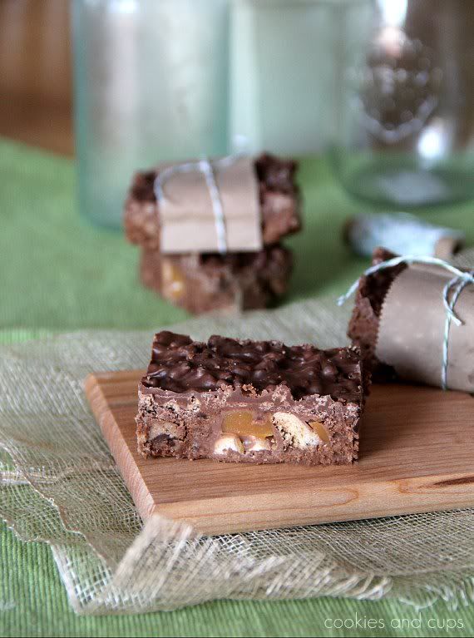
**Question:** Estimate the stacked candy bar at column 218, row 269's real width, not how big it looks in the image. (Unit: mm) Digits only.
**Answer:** 72

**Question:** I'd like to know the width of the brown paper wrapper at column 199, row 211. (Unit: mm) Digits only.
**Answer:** 44

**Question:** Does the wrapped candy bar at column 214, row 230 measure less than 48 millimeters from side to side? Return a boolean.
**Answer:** false

